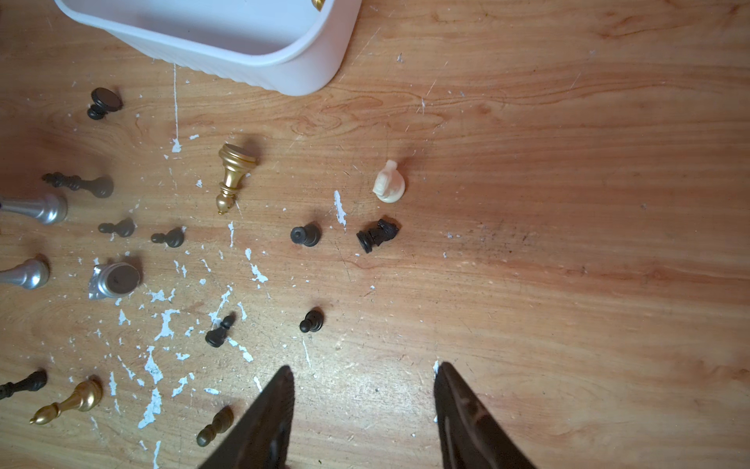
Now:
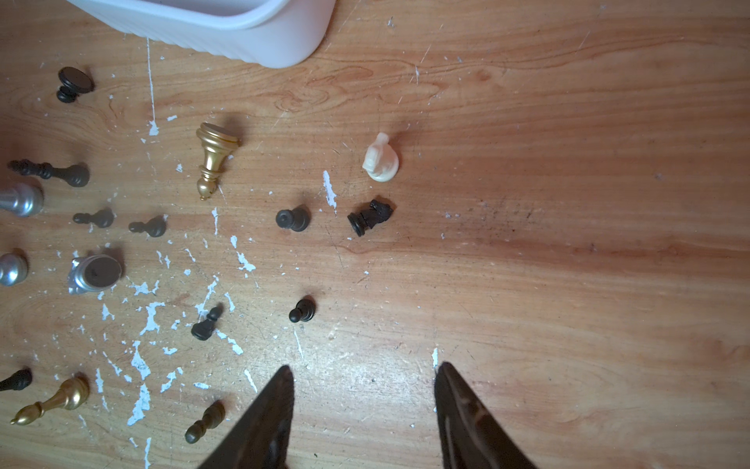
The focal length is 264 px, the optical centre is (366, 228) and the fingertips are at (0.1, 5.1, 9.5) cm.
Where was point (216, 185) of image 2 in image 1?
[234, 201]
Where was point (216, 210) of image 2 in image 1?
[233, 224]
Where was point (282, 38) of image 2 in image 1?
[302, 72]
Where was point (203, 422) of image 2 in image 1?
[213, 427]
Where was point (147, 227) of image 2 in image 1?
[167, 238]
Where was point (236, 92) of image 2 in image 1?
[255, 115]
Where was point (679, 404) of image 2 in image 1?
[664, 420]
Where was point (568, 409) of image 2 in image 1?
[560, 423]
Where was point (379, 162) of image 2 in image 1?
[388, 186]
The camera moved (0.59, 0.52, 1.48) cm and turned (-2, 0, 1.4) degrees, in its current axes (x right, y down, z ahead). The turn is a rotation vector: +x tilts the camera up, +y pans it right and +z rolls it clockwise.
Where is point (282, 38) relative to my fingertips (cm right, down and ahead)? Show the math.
In image 1: (302, 72)
Lens distortion: small
Without the rotation = (302, 72) rotated by (2, 0, -1.4) degrees = (297, 61)
Disparity in y = 61 − 38 = 23 px
Pixels from centre = 61 − 228 = -167 px
Depth = (focal length × move down − pixels from centre × move ahead) / disparity = (264 × 0.52 − (-167) × 1.48) / 23 = (137.28 − (-247.16)) / 23 = 384.44 / 23 = 16.7 cm
Right of the camera ≈ -5.3 cm
Down from the camera ≈ -11.3 cm
Offset = (right, down, depth) − fingertips = (-5.3, -11.3, 16.7) − (0.1, 5.1, 9.5) = (-5.4, -16.4, 7.2) cm
Between the fingers? no
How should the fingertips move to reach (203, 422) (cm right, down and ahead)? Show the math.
In image 1: (213, 427)
Lens distortion: small
Without the rotation = (213, 427) rotated by (2, 0, -1.4) degrees = (222, 416)
Disparity in x = 222 − 203 = 19 px
Pixels from centre = 222 − 366 = -144 px
Depth = (focal length × move right − pixels from centre × move ahead) / disparity = (264 × 0.59 − (-144) × 1.48) / 19 = (155.76 − (-213.12)) / 19 = 368.88 / 19 = 19.4 cm
Right of the camera ≈ -12.0 cm
Down from the camera ≈ 13.3 cm
Offset = (right, down, depth) − fingertips = (-12.0, 13.3, 19.4) − (0.1, 5.1, 9.5) = (-12.1, 8.2, 9.9) cm
Between the fingers? no
